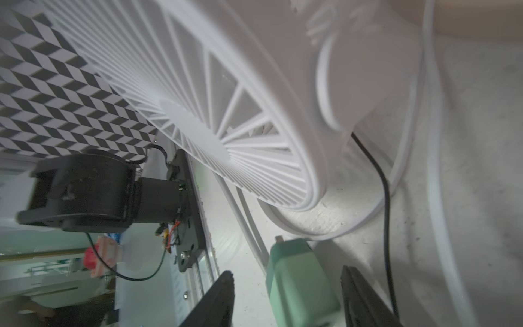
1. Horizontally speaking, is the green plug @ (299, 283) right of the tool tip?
yes
